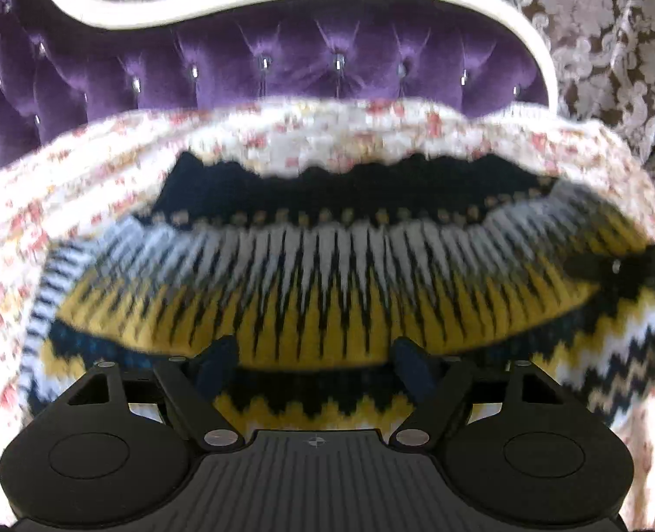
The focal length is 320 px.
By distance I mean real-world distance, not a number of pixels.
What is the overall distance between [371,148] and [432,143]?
0.244 ft

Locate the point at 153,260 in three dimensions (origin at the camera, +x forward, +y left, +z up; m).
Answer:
(0.172, 0.102, 0.003)

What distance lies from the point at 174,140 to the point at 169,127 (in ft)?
0.17

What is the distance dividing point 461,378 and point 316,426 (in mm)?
73

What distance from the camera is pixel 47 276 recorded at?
0.501 feet

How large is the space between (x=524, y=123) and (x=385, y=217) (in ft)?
1.20

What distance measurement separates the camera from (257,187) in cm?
22.2

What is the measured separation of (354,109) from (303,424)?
0.34 m

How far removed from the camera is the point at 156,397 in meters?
0.08

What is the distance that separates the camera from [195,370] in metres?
0.09

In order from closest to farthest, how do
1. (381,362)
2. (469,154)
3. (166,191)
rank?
(381,362)
(166,191)
(469,154)

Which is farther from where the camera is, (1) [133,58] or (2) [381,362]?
(1) [133,58]

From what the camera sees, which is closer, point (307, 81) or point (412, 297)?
point (412, 297)

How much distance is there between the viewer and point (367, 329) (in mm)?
150

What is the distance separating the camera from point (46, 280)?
0.15 metres

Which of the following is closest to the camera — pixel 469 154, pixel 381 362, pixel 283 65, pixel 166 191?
pixel 381 362

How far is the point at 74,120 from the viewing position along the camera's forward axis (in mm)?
332

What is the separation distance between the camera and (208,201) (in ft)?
0.68

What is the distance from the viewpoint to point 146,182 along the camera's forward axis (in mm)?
251

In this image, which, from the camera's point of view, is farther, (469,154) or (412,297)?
(469,154)

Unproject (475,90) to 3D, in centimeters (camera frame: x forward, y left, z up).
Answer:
(37.6, -21.0, 24.7)

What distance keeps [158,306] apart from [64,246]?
0.10 meters

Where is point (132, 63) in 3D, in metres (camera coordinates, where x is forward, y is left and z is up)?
(0.316, 0.262, 0.276)
